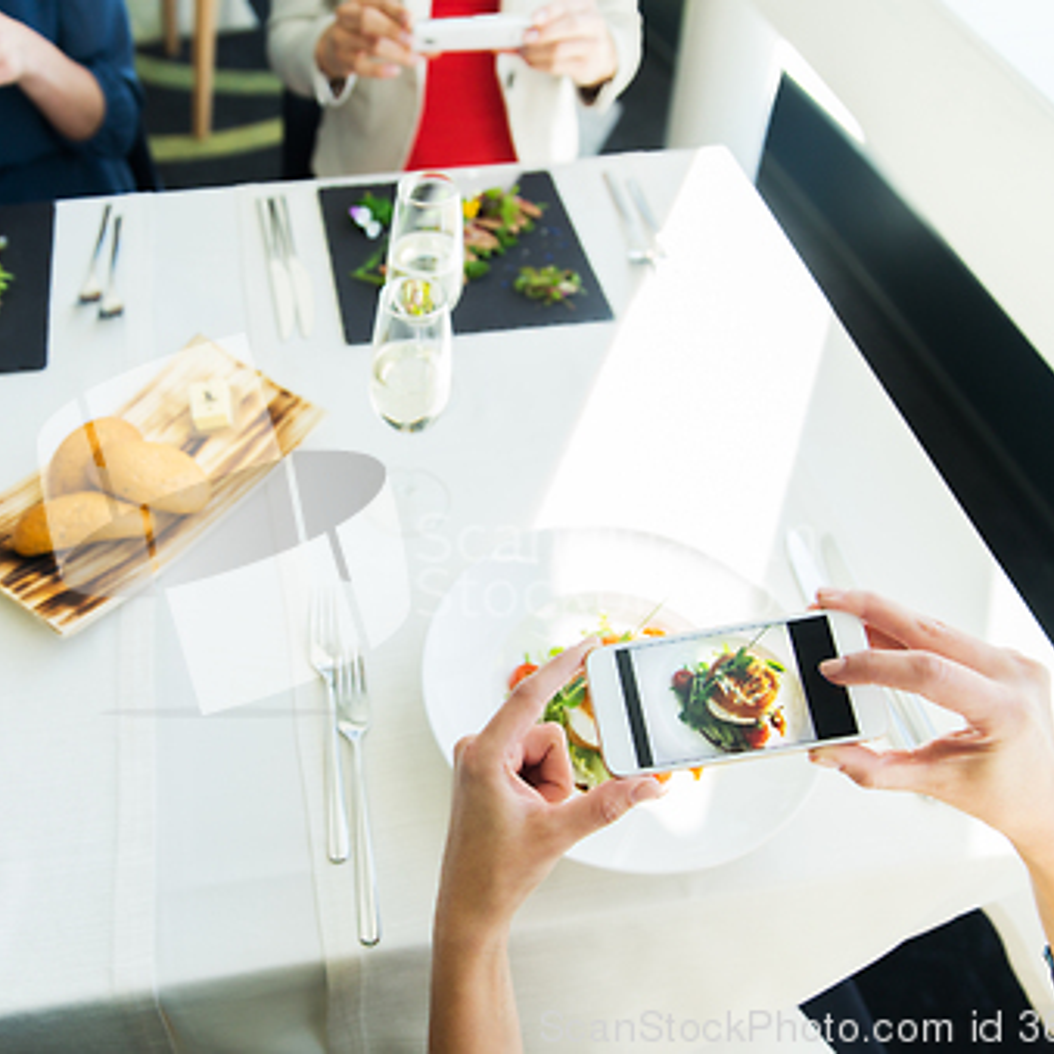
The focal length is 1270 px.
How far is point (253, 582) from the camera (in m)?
0.79
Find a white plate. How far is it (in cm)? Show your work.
Pixel: (564, 614)
Edge pixels: (489, 558), (766, 837)
Span in the image = sqrt((766 - 489)^2 + (837 - 558)^2) = 393 px
Actual span ≈ 23.4 cm
Depth = focal length * actual span / span in the image = 1270 * 23.4 / 393 = 75.6 cm
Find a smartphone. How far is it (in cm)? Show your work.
Pixel: (729, 694)
Edge pixels: (595, 710), (878, 688)
Span in the image = sqrt((878 - 595)^2 + (710 - 688)^2) = 284 px
Actual span ≈ 14.3 cm
Depth = focal length * actual span / span in the image = 1270 * 14.3 / 284 = 63.9 cm
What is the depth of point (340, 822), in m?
0.69
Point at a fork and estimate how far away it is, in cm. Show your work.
Pixel: (359, 781)
Edge pixels: (346, 635), (371, 946)
Span in the image = sqrt((371 - 346)^2 + (946 - 635)^2) = 312 px
Actual span ≈ 17.7 cm
Depth = focal length * actual span / span in the image = 1270 * 17.7 / 312 = 72.0 cm
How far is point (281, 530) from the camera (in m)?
0.82
